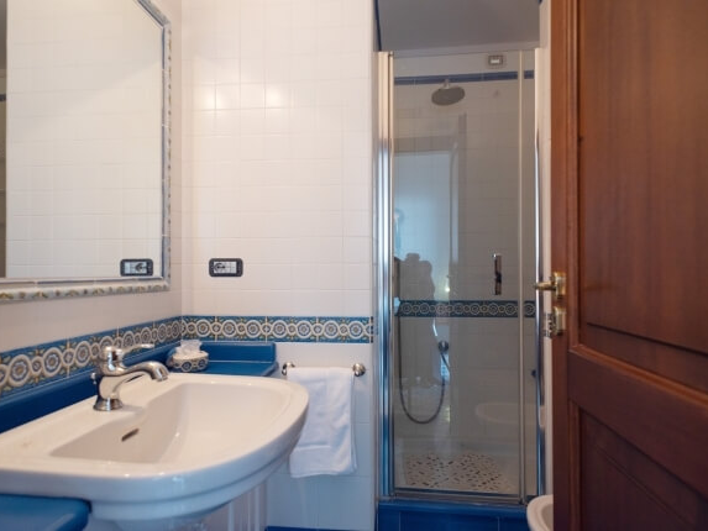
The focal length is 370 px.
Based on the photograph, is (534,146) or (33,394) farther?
(534,146)

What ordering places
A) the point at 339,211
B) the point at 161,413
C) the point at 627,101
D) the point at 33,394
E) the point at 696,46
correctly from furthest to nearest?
the point at 339,211 > the point at 161,413 > the point at 33,394 > the point at 627,101 > the point at 696,46

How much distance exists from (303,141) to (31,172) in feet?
2.86

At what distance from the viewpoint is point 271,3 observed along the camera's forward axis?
148 cm

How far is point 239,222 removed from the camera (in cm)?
148

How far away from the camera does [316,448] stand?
54.7 inches

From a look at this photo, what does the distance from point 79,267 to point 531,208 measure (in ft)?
6.05

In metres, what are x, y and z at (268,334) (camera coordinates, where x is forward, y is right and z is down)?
(1.48, -0.34, 0.28)

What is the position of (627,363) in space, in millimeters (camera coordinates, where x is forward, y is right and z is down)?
(626, 450, 162)

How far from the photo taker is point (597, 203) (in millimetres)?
718

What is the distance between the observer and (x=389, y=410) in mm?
1693

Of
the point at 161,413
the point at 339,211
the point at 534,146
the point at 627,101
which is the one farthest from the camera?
the point at 534,146

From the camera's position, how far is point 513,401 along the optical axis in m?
2.03

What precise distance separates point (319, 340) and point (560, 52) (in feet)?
3.82

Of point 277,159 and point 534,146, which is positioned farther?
point 534,146

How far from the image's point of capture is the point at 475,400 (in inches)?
86.2

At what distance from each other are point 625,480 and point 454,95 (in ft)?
6.70

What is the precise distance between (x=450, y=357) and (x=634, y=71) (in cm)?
183

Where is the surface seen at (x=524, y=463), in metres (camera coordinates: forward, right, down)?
(1.77, 0.80, 0.94)

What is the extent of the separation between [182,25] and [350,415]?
1701 millimetres

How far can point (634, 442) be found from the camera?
0.59 m

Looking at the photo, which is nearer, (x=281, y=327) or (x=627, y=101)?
(x=627, y=101)

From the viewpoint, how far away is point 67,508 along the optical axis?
19.4 inches
